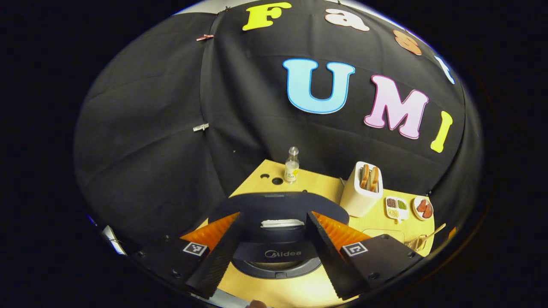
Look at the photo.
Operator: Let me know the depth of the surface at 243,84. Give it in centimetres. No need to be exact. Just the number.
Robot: 62
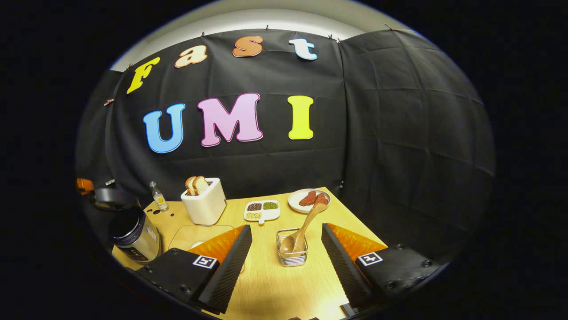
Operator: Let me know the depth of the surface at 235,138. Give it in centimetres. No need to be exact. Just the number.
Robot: 77
